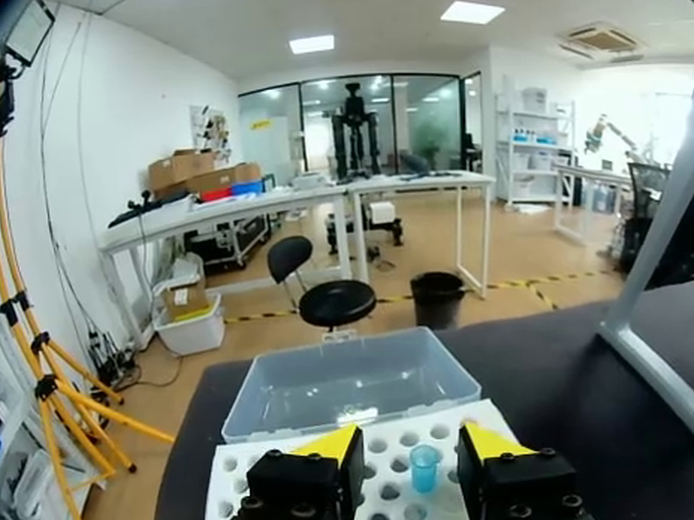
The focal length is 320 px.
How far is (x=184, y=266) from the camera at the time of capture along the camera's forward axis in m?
2.335

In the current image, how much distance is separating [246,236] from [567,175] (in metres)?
4.547

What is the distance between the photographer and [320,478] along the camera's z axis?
0.227 feet

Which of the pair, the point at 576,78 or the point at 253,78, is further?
the point at 253,78

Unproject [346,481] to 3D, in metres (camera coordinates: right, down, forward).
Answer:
(-0.003, 0.063, 0.076)

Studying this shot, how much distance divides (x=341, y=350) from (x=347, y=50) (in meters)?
5.278

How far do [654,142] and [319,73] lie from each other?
16.498 ft

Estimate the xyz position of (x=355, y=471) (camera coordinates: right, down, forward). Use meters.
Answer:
(0.000, 0.066, 0.084)

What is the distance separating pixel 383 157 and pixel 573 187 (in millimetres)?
3260

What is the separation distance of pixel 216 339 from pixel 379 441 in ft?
5.795

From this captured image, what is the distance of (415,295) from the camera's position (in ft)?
4.899

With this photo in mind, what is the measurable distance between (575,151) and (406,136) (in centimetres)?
289.3

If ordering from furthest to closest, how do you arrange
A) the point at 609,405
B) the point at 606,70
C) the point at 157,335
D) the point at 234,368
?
the point at 606,70 → the point at 157,335 → the point at 234,368 → the point at 609,405

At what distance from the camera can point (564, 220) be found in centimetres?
326.2

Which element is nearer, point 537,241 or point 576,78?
point 537,241

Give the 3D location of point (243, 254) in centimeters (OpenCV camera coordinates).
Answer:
(-98.7, -7.2, 290.6)

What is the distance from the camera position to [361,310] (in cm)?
118.3

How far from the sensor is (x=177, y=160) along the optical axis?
7.985ft

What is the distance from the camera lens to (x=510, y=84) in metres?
3.661

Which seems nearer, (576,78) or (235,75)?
(576,78)

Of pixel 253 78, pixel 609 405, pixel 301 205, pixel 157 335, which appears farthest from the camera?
pixel 253 78

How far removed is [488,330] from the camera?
27.3cm

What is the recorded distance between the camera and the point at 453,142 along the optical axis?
5377mm
